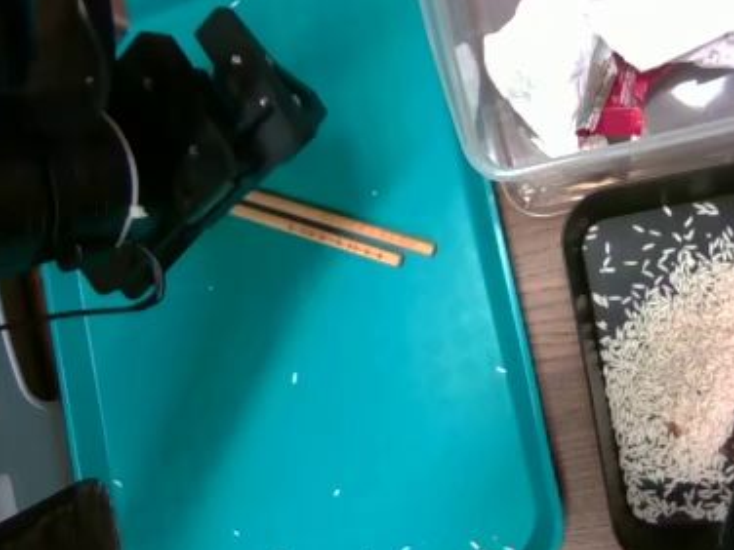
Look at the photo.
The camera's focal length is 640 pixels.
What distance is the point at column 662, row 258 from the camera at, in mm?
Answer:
325 millimeters.
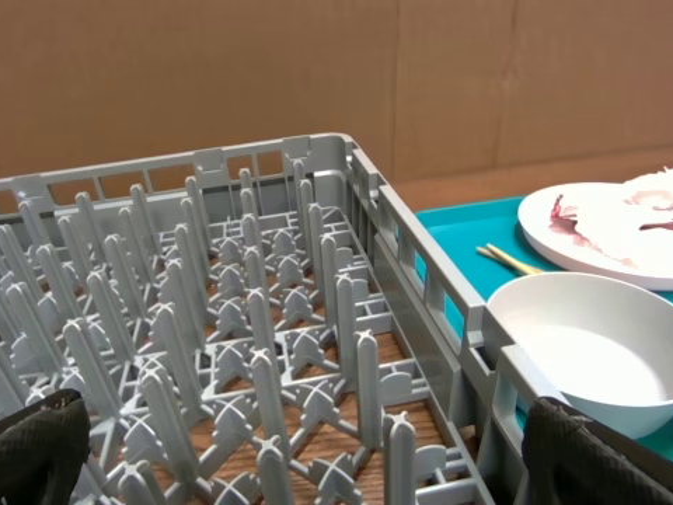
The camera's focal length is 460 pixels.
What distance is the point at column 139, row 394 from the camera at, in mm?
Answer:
298 millimeters.
